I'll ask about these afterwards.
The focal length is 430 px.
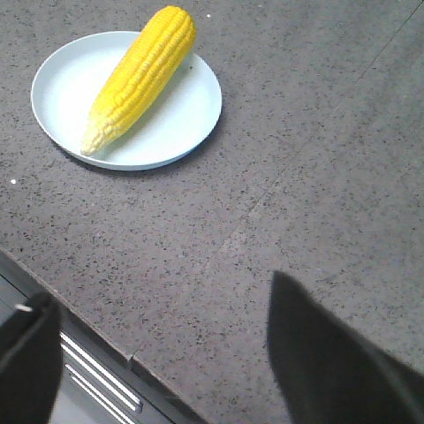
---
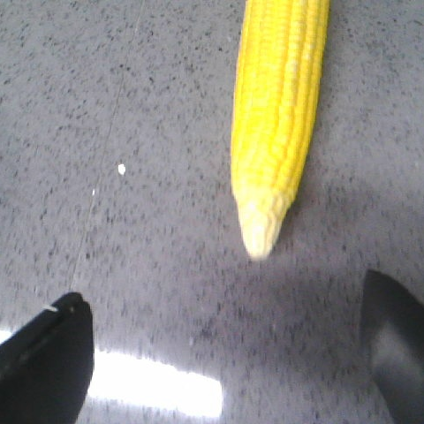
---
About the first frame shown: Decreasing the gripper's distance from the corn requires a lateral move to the left.
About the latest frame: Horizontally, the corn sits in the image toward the right.
